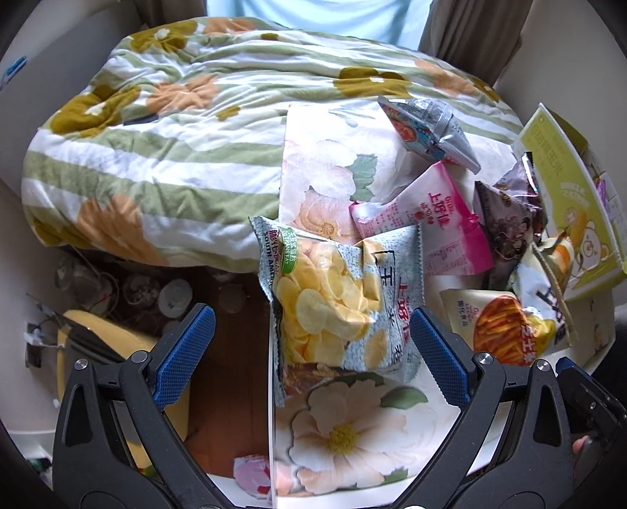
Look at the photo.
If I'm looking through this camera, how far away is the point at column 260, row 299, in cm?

about 86.9 centimeters

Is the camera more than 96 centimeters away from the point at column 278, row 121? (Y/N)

N

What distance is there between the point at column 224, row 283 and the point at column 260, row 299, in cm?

about 15.4 centimeters

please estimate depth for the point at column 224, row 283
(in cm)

about 86.7 centimeters

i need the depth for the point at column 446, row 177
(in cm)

about 14.8 centimeters

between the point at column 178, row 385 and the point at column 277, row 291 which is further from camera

the point at column 277, row 291

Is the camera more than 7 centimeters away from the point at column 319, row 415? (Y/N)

Y

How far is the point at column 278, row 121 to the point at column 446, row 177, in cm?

about 50.0 centimeters

